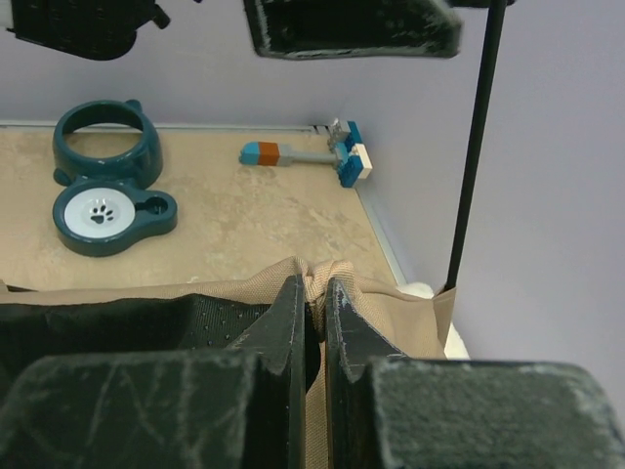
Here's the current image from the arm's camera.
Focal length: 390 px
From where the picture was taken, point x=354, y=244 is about 720 mm away.
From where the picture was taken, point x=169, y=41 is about 624 mm away.
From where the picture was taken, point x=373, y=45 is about 155 mm away.
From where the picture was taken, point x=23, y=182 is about 565 mm away.
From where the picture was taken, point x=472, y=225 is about 590 mm away.
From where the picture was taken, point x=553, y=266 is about 483 mm away.
